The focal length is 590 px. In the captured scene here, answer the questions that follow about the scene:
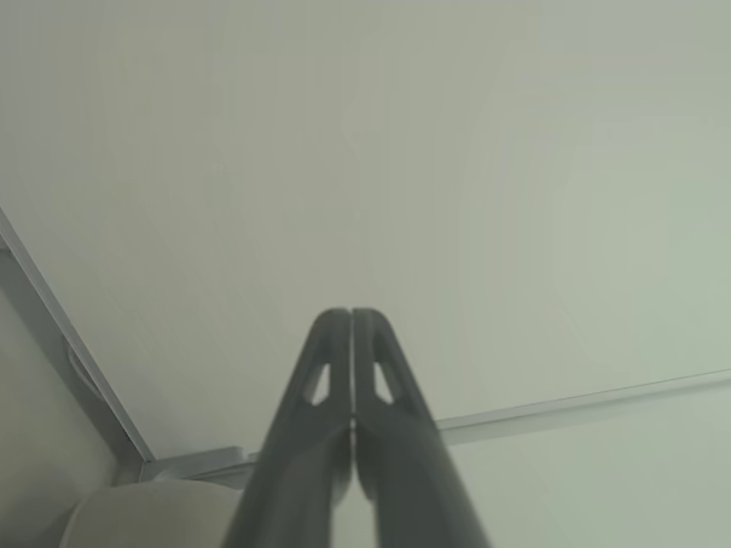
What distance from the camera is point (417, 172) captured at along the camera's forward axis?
70.2cm

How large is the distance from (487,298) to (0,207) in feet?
2.108

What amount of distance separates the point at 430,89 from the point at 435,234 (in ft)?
0.642

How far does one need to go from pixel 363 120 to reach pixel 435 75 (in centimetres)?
9.3

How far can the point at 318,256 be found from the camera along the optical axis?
0.780m

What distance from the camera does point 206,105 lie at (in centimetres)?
64.3

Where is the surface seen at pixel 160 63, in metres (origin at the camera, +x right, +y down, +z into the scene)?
(-0.219, -0.224, 0.611)

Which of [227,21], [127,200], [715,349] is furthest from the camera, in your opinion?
[715,349]

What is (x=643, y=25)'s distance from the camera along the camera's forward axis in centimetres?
59.2

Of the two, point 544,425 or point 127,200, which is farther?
point 544,425

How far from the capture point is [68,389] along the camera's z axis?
2.992 feet

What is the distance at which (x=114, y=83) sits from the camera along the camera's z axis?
2.049ft

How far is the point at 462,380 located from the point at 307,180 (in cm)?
41.8

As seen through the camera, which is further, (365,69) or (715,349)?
(715,349)

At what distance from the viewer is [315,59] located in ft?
2.011

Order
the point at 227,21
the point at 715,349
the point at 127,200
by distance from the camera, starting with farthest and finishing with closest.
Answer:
the point at 715,349
the point at 127,200
the point at 227,21

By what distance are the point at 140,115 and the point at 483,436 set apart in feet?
2.268

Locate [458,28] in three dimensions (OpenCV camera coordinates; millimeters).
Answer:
(95, -252, 594)

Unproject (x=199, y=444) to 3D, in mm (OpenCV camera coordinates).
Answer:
(-288, 296, 1035)

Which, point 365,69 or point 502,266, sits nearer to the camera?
point 365,69

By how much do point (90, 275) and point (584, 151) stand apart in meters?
0.654

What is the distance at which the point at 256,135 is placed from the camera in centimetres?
66.7

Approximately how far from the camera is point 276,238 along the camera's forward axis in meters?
0.761
